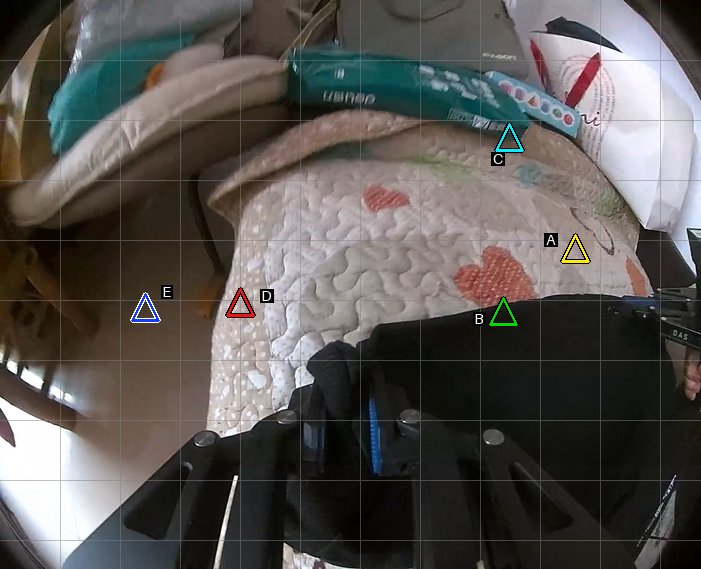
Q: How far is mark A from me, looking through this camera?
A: About 9.8 inches
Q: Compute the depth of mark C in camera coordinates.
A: About 10.9 inches
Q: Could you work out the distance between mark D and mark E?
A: About 20.3 inches
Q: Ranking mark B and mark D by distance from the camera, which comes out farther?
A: Mark D
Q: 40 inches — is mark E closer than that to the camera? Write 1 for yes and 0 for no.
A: 1
